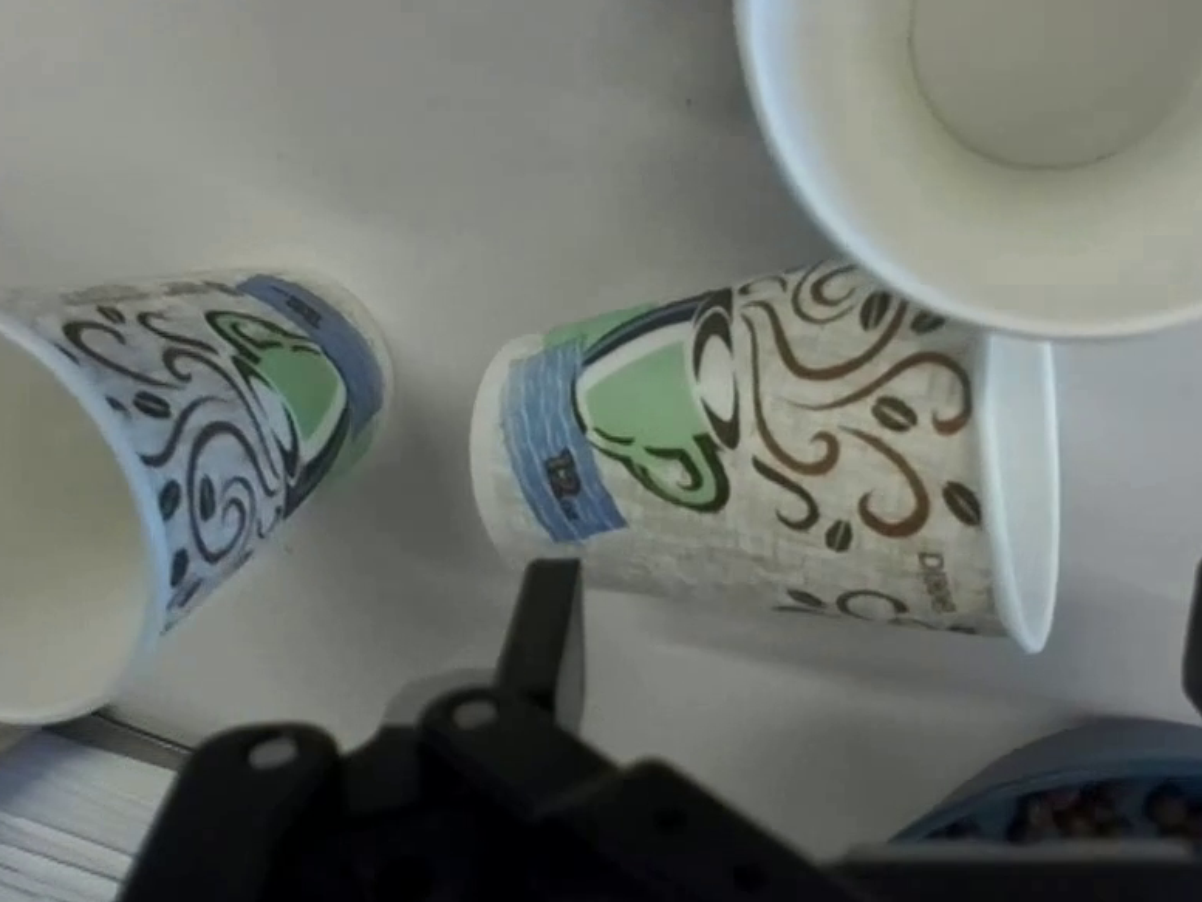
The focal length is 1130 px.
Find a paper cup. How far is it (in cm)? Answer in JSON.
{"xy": [50, 451], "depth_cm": 27.2}
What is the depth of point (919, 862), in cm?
9.6
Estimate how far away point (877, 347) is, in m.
0.210
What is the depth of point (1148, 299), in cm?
15.8
